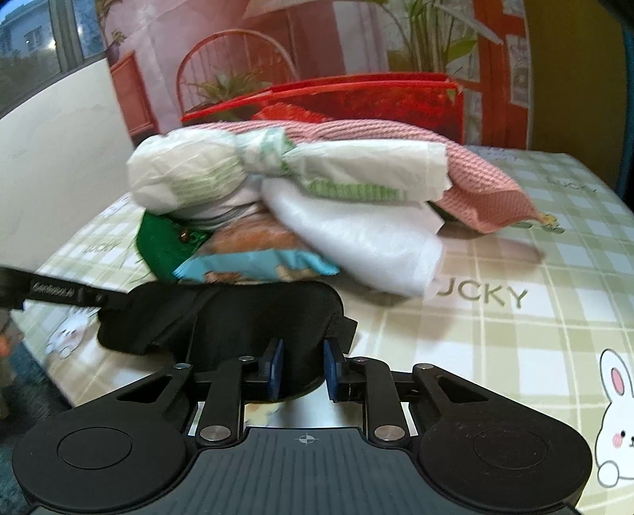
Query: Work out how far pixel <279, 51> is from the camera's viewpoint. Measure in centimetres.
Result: 53.6
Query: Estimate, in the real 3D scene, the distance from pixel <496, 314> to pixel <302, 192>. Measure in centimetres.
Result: 15.8
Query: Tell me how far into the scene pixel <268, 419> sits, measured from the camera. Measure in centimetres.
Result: 14.7
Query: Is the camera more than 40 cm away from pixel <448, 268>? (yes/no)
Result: no
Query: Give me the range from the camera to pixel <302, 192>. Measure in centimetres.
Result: 20.0
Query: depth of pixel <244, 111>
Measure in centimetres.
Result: 26.6
